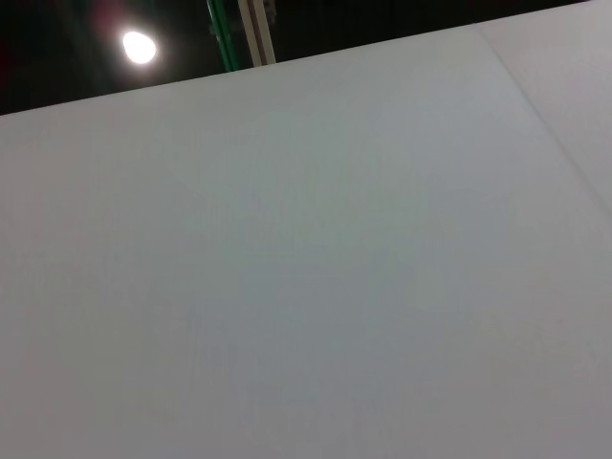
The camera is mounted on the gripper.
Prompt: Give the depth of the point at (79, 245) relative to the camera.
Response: 829 millimeters

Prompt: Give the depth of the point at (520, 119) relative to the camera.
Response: 915 millimeters

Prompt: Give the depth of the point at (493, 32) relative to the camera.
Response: 1122 millimeters

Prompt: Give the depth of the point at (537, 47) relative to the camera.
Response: 1063 millimeters

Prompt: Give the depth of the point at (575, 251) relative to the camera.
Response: 709 millimeters

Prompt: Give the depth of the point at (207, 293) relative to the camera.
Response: 735 millimeters

